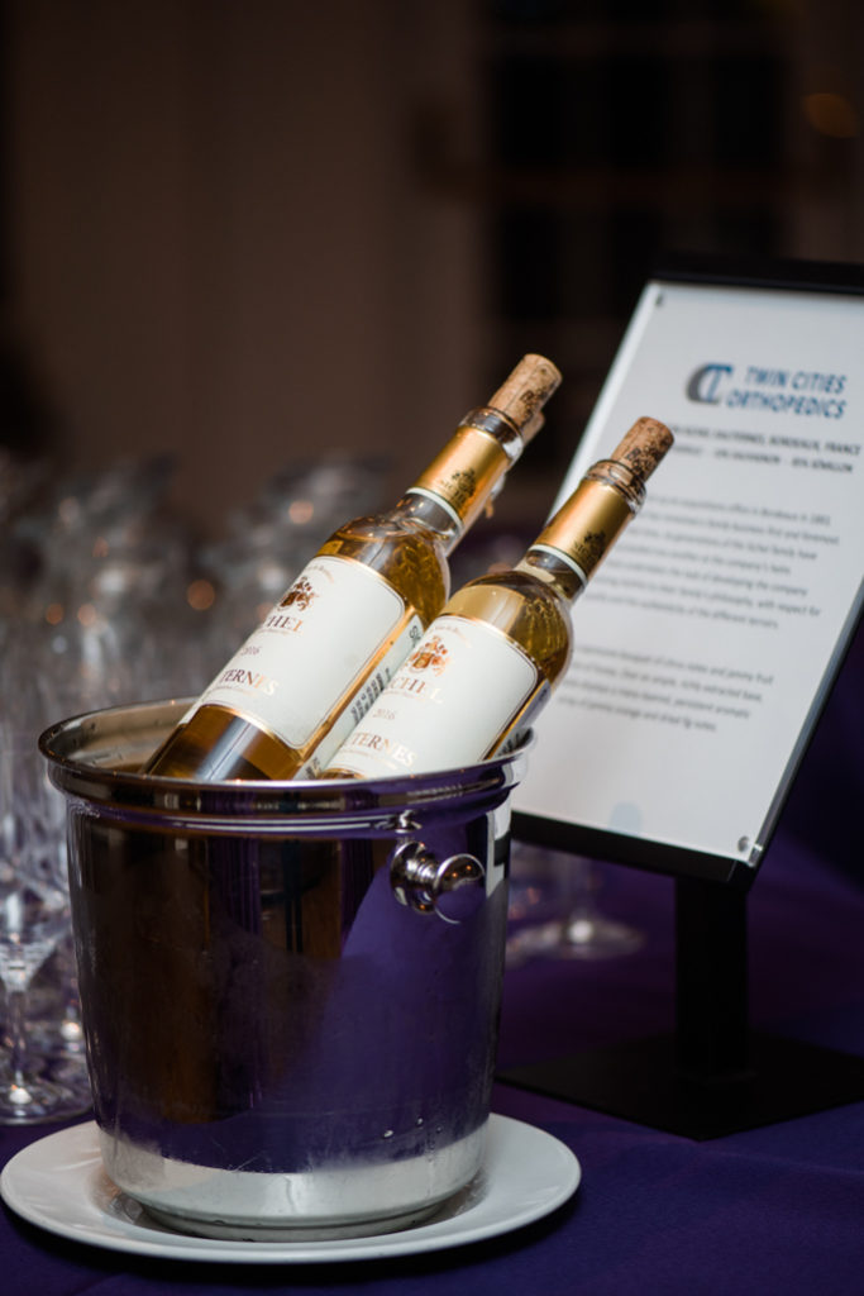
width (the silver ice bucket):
0.183 metres
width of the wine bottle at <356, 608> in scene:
0.057 metres
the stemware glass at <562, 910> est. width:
0.085 metres
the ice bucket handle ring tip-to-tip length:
0.040 metres
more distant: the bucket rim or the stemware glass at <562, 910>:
The stemware glass
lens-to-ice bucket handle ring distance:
1.106 metres
